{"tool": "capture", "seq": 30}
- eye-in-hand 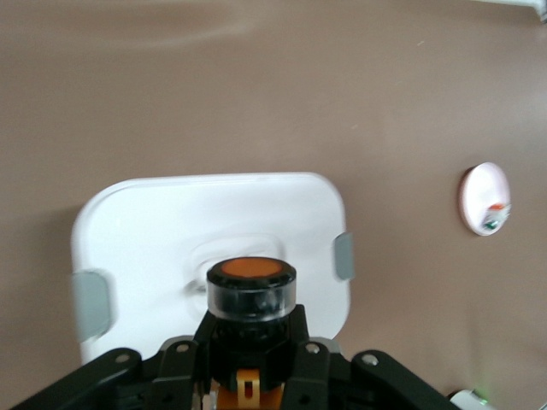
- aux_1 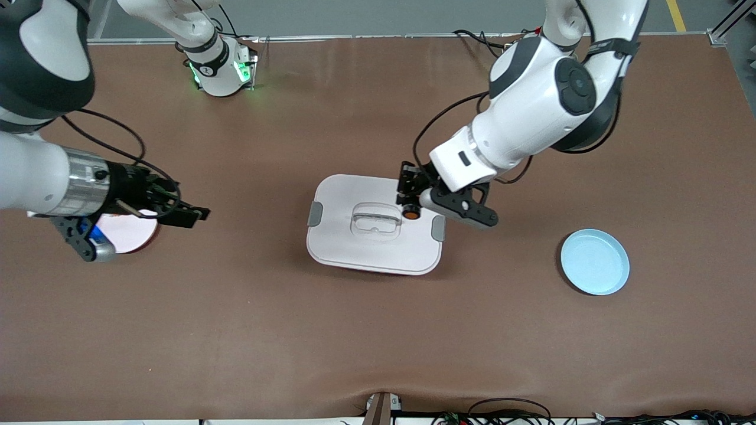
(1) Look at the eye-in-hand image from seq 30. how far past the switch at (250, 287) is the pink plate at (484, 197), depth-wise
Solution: approximately 0.727 m
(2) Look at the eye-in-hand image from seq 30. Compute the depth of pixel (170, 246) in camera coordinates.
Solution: approximately 0.351 m
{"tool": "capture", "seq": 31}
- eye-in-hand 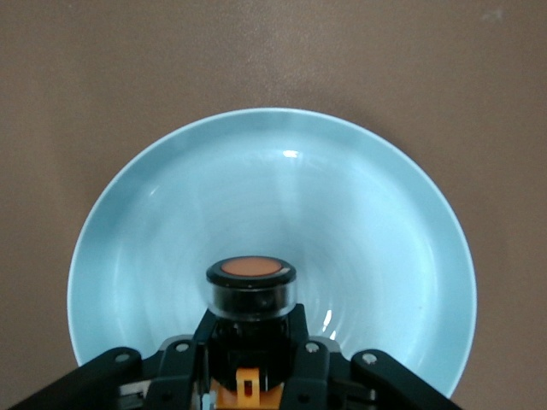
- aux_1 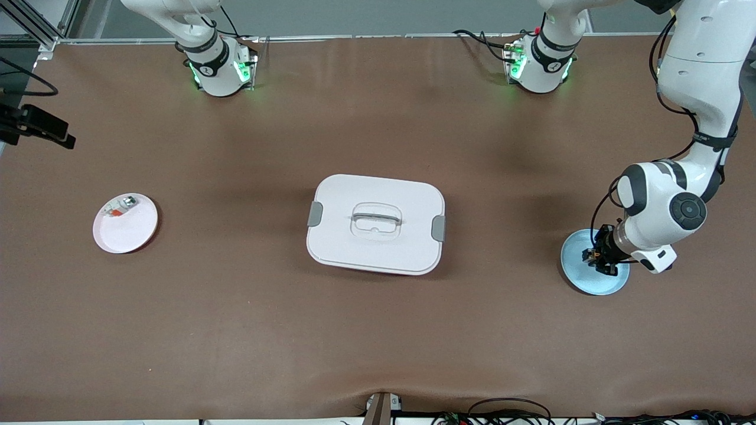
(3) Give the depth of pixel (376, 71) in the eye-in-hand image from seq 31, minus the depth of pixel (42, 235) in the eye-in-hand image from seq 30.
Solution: -0.273 m
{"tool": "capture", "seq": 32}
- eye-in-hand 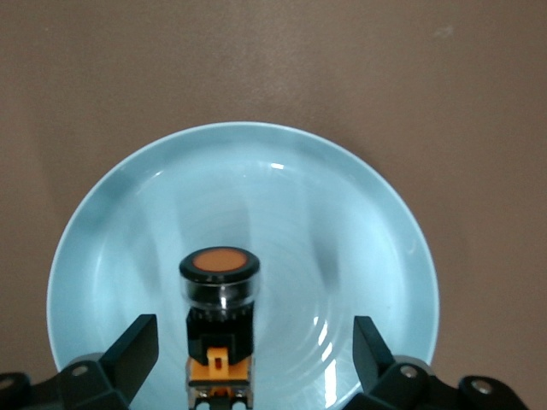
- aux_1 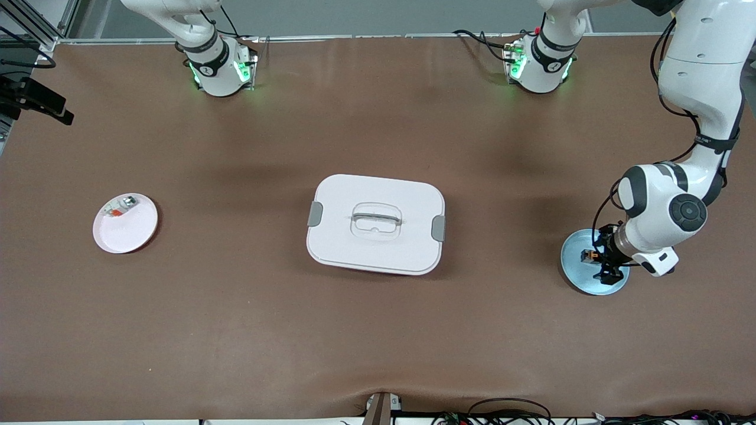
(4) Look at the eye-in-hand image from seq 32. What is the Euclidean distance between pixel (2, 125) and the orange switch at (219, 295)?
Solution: approximately 0.138 m
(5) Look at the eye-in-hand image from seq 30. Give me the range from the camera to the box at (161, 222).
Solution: approximately 0.347 m
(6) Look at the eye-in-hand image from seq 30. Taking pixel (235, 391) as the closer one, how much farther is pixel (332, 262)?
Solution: approximately 0.325 m
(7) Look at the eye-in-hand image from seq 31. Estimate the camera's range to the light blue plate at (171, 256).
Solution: approximately 0.163 m
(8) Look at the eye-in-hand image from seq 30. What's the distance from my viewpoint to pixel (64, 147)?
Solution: approximately 0.439 m
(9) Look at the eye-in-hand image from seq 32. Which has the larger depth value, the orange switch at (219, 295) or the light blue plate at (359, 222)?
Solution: the light blue plate
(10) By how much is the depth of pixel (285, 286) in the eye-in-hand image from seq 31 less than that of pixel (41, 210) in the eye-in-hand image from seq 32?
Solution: 0.047 m
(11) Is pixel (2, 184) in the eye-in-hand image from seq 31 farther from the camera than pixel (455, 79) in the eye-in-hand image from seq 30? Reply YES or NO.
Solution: NO
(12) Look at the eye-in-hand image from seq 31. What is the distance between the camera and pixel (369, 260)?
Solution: approximately 0.163 m
